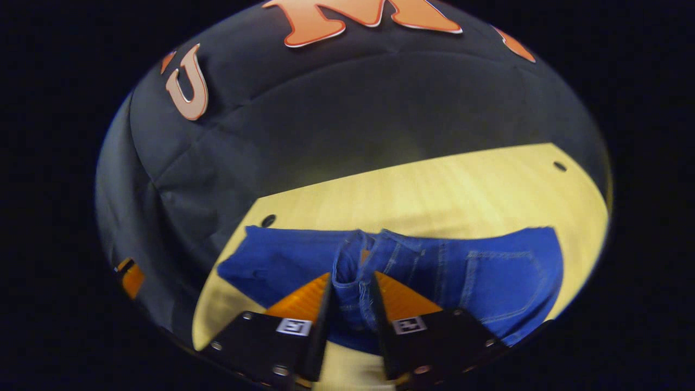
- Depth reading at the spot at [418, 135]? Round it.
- 38 centimetres.
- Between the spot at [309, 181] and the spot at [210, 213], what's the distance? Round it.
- 55 centimetres.
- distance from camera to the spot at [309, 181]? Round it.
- 55 centimetres.
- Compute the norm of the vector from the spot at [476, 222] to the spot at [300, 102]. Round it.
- 46 centimetres.
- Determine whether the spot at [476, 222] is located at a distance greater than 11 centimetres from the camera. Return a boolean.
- True
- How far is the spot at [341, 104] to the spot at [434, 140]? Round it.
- 25 centimetres.
